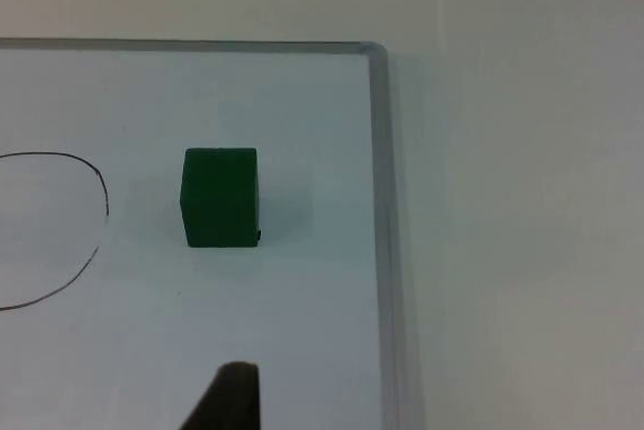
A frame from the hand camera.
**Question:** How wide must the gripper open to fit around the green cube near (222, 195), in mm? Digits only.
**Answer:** 49

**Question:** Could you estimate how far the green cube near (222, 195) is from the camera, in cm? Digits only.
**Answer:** 43.1

